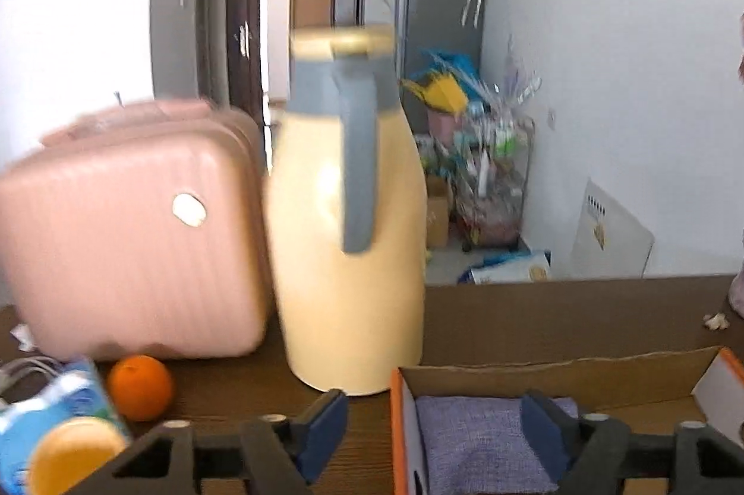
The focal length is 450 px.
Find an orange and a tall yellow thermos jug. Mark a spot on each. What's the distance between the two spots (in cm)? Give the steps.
Orange: pixel (139, 383), depth ≈ 33.0 cm
Tall yellow thermos jug: pixel (344, 211), depth ≈ 27.6 cm
Gap in the image plane ≈ 24.8 cm
Depth gap = 33.0 - 27.6 = 5.4 cm
Straight-line distance = √(gap in the image plane² + depth gap²) = √(24.8² + 5.4²) = 25.4 cm
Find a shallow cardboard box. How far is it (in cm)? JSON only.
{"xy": [661, 390], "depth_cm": 39.8}
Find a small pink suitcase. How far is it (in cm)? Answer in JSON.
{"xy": [126, 232], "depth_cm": 31.3}
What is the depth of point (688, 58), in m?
0.90
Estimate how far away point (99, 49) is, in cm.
166.8
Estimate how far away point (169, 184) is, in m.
0.30
